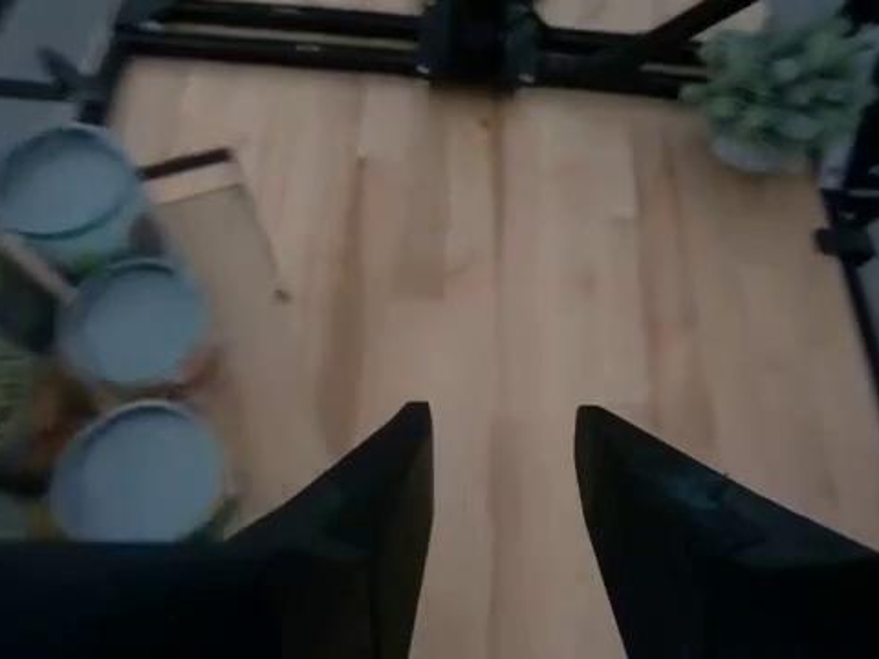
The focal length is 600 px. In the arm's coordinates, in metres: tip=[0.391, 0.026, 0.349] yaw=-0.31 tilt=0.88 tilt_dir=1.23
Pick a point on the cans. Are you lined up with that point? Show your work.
Cans: pixel (129, 330)
Where the gripper would land if lowered vertically: (458, 614)
Error right in the image ≈ -0.161 m
Error up in the image ≈ 0.103 m
Image right, in the arm's axes = (cos(yaw), sin(yaw)) = (cos(-0.31), sin(-0.31)) = (0.952, -0.305)
Image up, in the arm's axes = (-sin(yaw), cos(yaw)) = (0.305, 0.952)
Move = error right × image right + error up × image up = -0.161 × (0.952, -0.305) + 0.103 × (0.305, 0.952) = (-0.122, 0.147) m
New position = tip + move = (0.391, 0.026) + (-0.122, 0.147) = (0.269, 0.173) m
Distance to move = √((-0.122)² + 0.147²) = 0.191 m
Lined up (within 0.02 m)? 0.191 ≥ 0.02, so no
